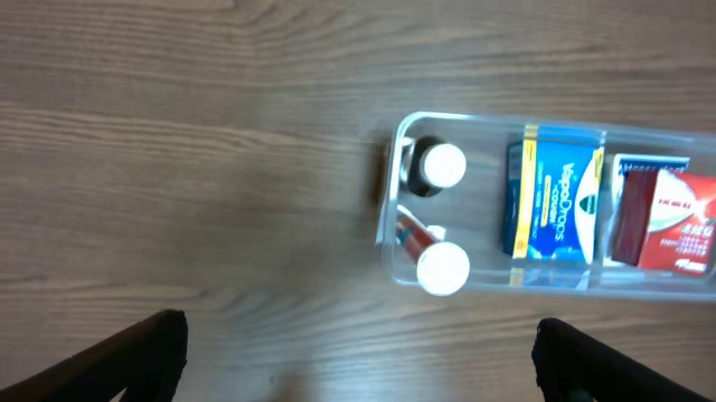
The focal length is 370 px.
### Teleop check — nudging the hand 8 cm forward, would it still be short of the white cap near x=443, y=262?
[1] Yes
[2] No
[1] Yes

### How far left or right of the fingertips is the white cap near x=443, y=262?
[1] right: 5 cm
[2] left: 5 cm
[1] right: 5 cm

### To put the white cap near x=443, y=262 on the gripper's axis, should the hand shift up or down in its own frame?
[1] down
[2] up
[1] down

